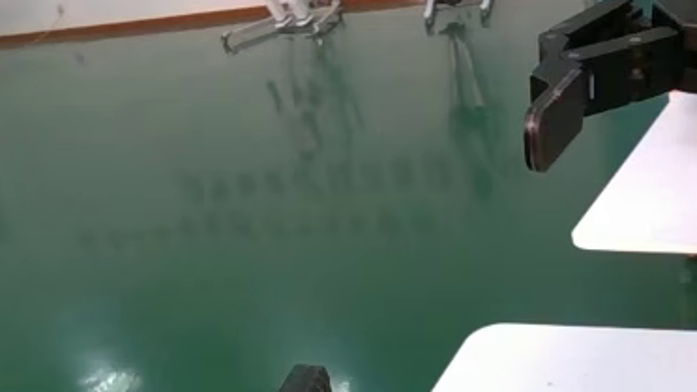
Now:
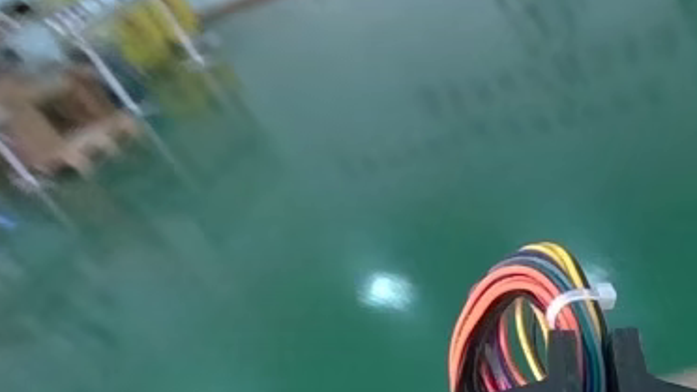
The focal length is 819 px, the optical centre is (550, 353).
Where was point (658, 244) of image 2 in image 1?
[389, 362]
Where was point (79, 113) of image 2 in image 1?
out of view
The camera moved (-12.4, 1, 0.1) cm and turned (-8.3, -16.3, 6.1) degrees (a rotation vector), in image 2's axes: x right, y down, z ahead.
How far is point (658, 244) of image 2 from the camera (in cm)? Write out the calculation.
Match in image 1: (389, 362)
Lens distortion: small
With the camera's turn undone = (389, 362) rotated by (8.3, 16.3, -6.1) degrees = (619, 247)
Parallax in x = 619 − 658 = -39 px
Pixels from centre = 619 − 550 = 69 px
Depth = (focal length × move right − pixels from centre × move ahead) / parallax = (819 × (-12.4) − 69 × 0.1) / (-39) = (-10155.6 − 6.9) / (-39) = -10162.5 / (-39) = 260.6 cm
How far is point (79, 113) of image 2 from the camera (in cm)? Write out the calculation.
Match in image 1: out of view, so can't triangulate
Depth ≈ 600.2 cm
